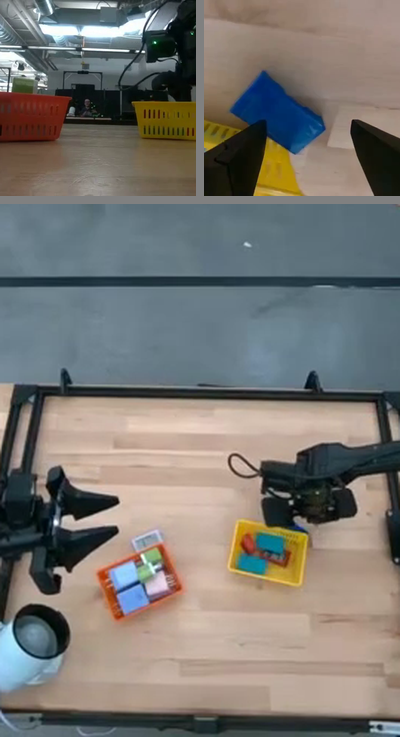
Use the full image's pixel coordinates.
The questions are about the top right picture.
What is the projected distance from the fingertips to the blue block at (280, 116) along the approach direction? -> approximately 1.1 cm
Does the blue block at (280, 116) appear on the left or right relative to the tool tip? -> left
